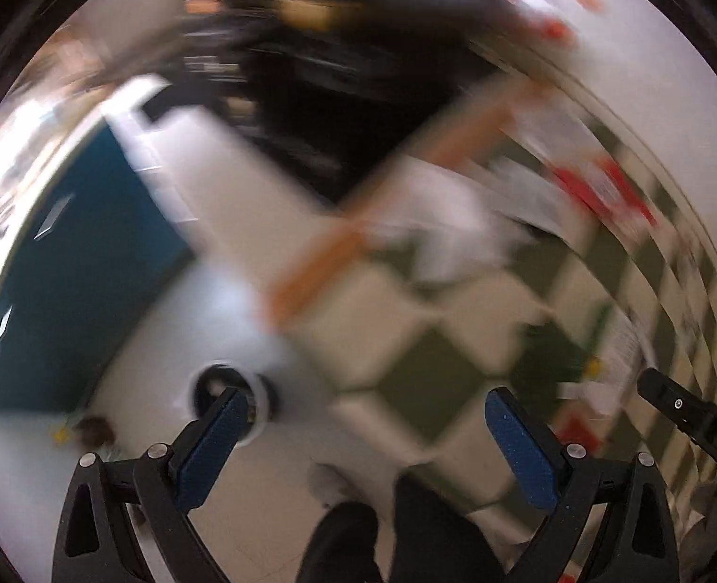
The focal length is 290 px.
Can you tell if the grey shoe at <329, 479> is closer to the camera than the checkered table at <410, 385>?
No
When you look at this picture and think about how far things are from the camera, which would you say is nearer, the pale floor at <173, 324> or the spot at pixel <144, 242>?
The spot at pixel <144, 242>
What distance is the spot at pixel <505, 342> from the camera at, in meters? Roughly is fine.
Around 0.22 m
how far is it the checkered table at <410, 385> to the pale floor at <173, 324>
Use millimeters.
Around 1083 mm
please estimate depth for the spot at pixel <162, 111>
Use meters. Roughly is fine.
Around 0.30 m
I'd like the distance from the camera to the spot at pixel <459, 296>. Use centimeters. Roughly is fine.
Around 23 cm
